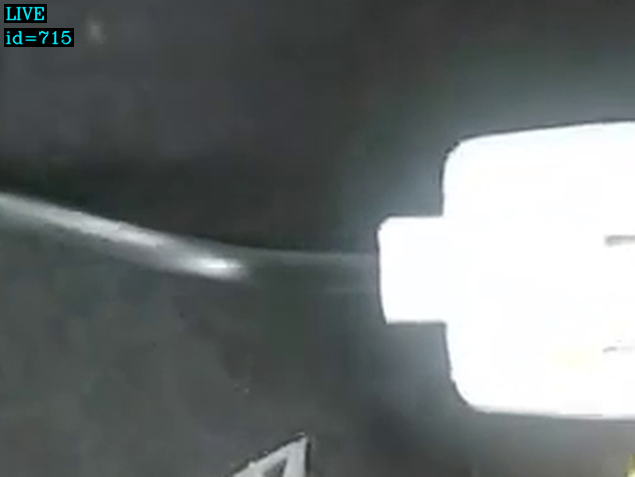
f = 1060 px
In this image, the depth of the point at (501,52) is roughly 125 mm.
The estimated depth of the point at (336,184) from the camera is 130 mm.
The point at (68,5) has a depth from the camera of 127 mm.
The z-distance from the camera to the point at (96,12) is 127 mm.
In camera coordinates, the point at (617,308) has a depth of 110 mm.
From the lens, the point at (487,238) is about 112 mm away.
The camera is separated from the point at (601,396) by 113 mm.
